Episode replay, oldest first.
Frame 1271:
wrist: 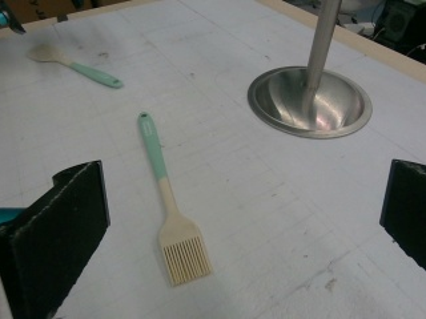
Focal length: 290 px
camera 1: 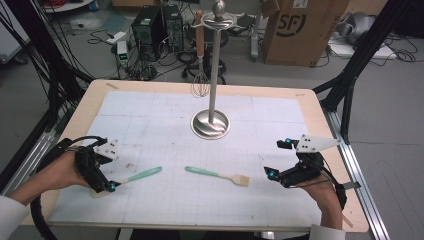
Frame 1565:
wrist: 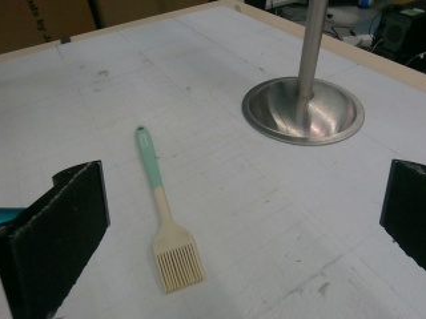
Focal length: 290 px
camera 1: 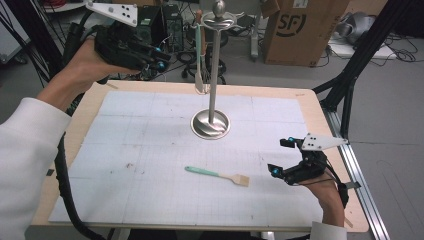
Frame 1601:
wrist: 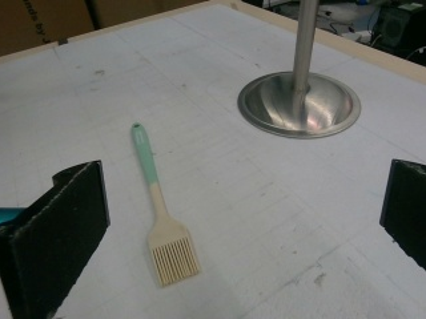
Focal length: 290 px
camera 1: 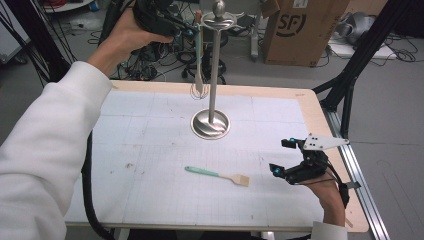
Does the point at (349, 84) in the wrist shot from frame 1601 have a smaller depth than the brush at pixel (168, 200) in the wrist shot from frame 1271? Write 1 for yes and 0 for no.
0

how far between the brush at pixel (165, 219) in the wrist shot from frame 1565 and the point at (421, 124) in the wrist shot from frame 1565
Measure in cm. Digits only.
30.1

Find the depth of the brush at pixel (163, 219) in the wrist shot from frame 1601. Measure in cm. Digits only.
24.4

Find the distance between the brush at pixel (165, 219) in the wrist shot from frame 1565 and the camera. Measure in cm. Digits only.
24.8

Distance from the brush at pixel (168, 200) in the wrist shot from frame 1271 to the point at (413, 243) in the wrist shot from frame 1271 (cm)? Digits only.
19.9

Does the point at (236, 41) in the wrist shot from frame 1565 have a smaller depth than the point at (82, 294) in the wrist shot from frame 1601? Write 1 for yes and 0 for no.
0

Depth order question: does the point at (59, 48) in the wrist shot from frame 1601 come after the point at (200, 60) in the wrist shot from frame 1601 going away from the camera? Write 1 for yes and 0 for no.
1

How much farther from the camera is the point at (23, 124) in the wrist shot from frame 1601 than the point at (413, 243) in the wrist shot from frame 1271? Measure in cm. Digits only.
29.8

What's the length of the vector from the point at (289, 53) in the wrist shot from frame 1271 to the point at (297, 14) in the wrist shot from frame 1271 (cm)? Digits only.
15.9

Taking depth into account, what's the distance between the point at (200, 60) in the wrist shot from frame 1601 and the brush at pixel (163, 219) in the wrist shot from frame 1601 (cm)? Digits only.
31.1

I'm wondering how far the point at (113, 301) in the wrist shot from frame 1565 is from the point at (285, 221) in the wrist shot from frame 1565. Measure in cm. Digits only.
14.6

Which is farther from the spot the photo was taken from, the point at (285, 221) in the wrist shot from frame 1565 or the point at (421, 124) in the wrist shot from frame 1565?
point at (421, 124) in the wrist shot from frame 1565

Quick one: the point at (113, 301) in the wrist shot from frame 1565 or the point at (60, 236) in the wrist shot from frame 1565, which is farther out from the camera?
point at (113, 301) in the wrist shot from frame 1565

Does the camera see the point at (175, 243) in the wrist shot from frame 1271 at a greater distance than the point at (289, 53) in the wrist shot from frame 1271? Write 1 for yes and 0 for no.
0

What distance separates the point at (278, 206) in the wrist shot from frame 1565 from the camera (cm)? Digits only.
25.5

